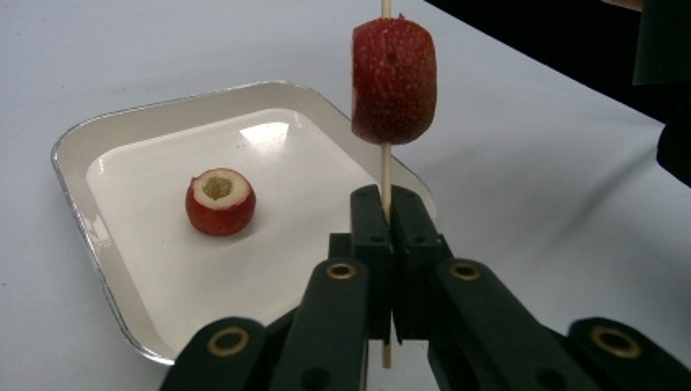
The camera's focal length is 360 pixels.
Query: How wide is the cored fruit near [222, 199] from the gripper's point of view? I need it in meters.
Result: 0.029 m
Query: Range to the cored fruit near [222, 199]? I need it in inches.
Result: 6.2 in
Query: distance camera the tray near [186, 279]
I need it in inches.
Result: 5.9 in
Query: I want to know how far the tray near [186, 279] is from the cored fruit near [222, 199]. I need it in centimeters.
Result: 3.7 cm
